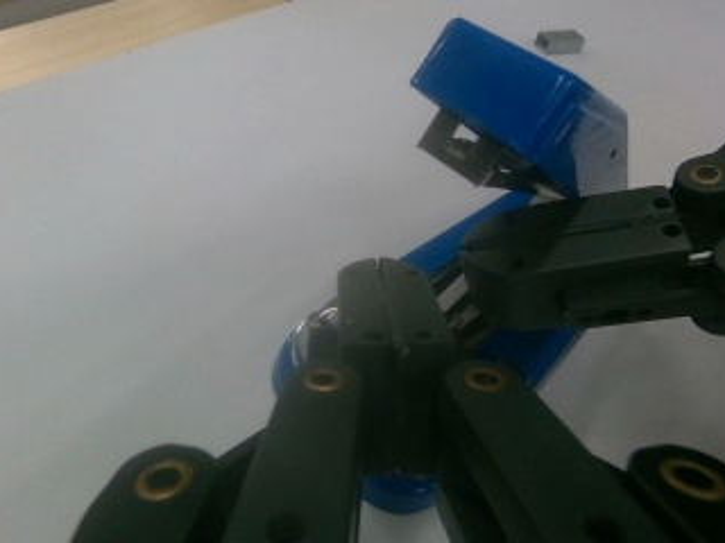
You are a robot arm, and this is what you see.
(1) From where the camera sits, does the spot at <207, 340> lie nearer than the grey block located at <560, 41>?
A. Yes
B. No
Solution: A
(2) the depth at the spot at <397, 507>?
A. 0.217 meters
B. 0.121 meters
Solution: B
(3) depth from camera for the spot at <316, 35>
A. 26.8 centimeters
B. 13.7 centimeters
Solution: A
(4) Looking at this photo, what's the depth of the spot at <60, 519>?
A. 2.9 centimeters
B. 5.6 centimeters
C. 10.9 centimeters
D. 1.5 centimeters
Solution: C
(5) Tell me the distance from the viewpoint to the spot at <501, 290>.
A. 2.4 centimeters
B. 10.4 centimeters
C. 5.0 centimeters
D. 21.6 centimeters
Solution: B
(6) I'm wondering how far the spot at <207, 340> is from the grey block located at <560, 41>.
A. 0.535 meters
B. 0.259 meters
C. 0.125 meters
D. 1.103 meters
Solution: B
